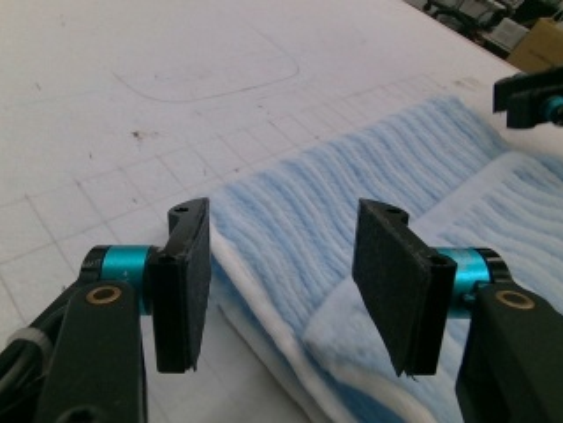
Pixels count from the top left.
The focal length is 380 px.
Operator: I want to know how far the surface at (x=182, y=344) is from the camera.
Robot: 75 mm.
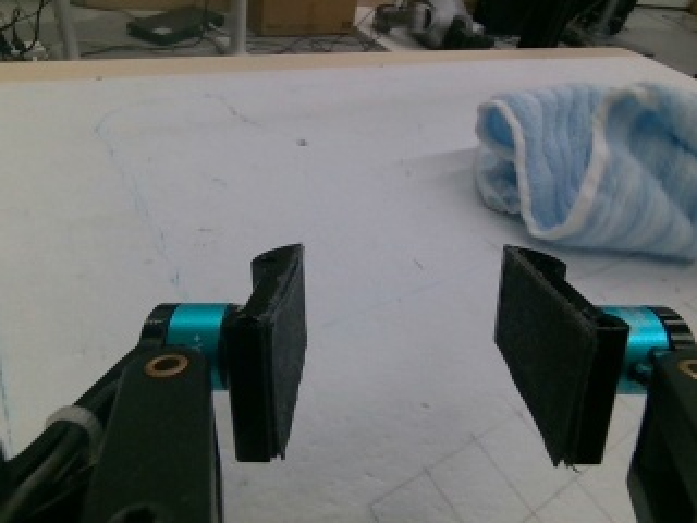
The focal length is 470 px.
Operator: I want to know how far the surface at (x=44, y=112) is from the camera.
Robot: 235 mm.
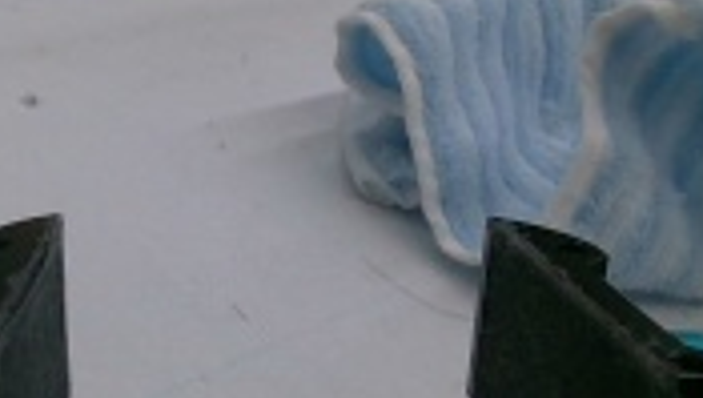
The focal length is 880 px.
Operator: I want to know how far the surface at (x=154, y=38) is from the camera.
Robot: 306 mm.
